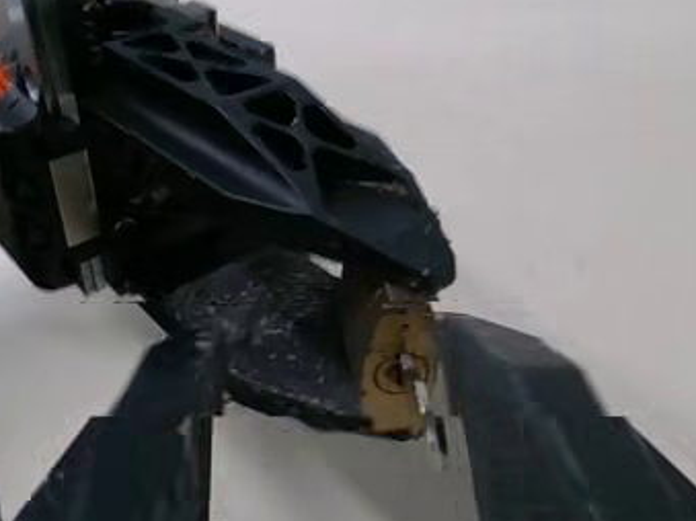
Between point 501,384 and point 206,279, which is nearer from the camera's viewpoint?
point 501,384

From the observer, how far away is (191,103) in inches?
4.76

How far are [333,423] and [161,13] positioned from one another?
81mm

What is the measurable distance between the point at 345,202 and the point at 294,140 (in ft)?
0.039

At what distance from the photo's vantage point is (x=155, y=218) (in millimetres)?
148

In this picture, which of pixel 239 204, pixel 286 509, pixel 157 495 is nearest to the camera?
pixel 157 495

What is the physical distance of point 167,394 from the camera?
0.251 ft

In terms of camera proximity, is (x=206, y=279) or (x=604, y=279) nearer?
(x=206, y=279)

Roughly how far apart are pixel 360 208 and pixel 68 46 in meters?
0.058

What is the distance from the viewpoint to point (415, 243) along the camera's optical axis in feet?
0.349

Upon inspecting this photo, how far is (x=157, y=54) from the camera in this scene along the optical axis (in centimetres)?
13.1

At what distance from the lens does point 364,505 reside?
20.1 centimetres

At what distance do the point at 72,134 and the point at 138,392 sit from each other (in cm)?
7.4

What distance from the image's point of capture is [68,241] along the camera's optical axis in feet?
0.486

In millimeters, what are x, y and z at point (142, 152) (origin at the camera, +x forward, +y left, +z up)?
(125, 32, 17)

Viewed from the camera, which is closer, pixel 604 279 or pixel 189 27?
pixel 189 27

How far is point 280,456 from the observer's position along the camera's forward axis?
0.718 ft

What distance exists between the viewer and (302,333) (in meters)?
0.133

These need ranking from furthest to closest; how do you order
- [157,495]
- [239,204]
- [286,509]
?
[286,509]
[239,204]
[157,495]

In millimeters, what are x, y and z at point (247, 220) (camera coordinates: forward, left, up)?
(112, 14, 6)

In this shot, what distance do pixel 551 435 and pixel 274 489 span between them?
0.498 ft

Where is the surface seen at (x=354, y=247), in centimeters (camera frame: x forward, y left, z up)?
(10.6, -0.1, 0.2)

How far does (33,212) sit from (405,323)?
73mm
